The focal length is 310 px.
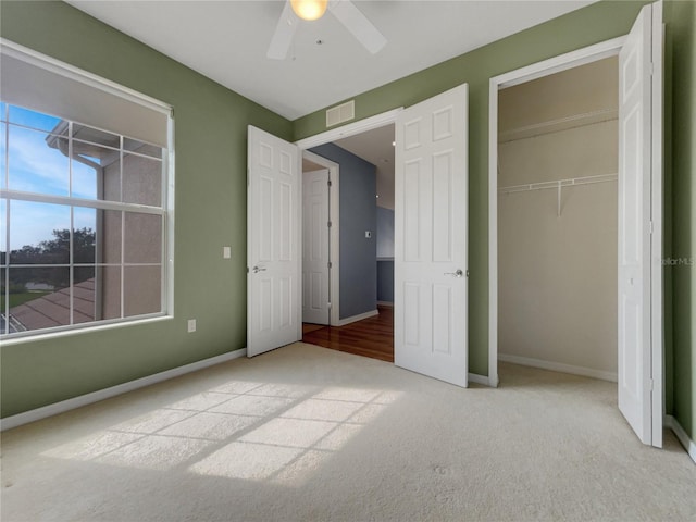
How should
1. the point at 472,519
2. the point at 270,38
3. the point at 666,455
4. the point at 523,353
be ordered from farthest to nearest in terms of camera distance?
the point at 523,353 → the point at 270,38 → the point at 666,455 → the point at 472,519

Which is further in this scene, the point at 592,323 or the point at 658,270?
the point at 592,323

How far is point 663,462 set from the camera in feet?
5.00

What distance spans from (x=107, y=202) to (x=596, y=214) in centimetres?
407

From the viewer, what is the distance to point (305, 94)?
3.29 m

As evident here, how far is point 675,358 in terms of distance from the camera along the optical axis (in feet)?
5.94

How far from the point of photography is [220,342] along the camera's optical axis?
10.2ft

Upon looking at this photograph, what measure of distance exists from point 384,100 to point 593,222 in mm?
2265

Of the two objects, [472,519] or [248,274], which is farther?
[248,274]

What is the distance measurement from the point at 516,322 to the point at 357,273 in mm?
2769

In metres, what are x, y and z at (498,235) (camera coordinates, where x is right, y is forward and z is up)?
(1.58, 3.21, 0.27)

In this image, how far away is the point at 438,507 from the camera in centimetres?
126

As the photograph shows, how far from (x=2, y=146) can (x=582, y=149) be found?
438 cm

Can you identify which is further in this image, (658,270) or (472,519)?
(658,270)

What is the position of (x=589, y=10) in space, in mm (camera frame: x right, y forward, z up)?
(1664, 2105, 1724)

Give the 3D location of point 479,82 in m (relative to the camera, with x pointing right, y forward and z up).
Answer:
(1.10, 2.57, 1.50)

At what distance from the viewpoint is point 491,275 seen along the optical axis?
8.26 feet

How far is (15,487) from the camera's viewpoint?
1.36 meters

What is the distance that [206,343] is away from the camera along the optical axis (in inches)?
117

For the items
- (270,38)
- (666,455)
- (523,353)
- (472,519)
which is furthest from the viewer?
(523,353)

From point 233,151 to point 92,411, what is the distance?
2508 millimetres

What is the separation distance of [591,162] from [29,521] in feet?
13.7

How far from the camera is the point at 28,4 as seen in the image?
1.93m
